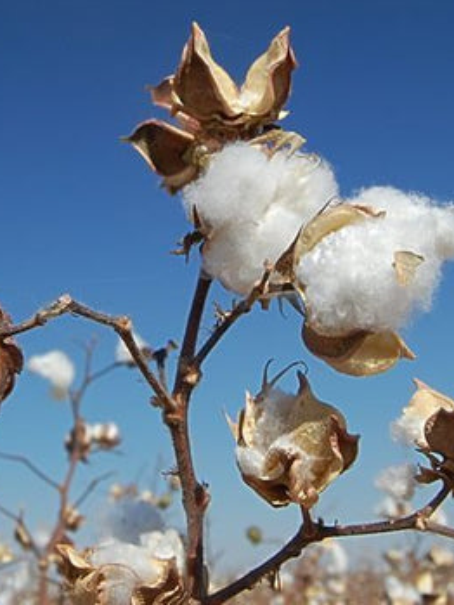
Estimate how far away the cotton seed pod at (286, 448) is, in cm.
25.8
